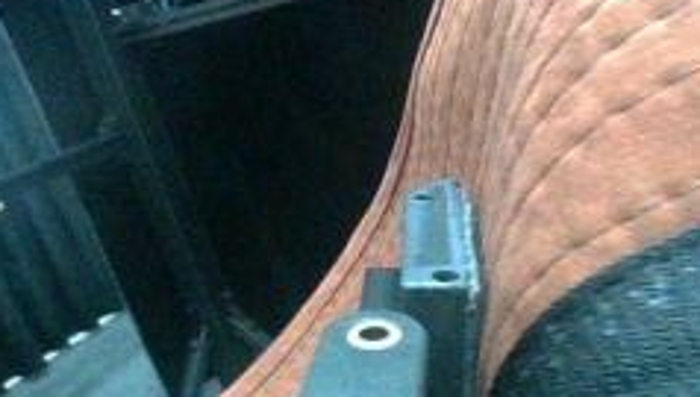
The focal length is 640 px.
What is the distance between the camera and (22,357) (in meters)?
2.261

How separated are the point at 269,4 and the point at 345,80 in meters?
0.240

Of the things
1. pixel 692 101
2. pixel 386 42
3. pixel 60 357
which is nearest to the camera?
pixel 692 101

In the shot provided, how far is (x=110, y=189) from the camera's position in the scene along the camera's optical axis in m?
1.451

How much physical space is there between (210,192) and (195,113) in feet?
0.628

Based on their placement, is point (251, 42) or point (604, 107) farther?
point (251, 42)

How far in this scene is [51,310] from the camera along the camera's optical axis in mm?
2352

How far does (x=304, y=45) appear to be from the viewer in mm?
1372

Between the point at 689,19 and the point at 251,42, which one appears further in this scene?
the point at 251,42

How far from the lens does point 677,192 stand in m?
0.069

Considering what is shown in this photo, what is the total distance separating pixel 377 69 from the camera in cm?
131.2

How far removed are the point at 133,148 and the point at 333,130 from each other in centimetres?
42.5

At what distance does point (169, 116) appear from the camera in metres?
1.487

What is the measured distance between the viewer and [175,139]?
4.937 ft

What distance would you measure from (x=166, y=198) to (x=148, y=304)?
0.268 metres

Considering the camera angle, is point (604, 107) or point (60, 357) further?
point (60, 357)

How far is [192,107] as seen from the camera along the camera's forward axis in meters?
1.542

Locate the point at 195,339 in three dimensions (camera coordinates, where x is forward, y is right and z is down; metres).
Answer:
(1.588, -0.369, 0.344)

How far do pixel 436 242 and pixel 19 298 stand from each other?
2461 mm

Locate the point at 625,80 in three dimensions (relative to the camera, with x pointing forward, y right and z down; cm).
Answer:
(7.5, 3.4, -1.4)

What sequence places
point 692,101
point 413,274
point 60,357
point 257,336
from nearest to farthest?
point 692,101
point 413,274
point 257,336
point 60,357

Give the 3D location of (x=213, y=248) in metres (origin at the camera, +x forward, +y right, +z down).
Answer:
(1.593, -0.326, 0.122)

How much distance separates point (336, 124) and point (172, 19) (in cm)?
39.1
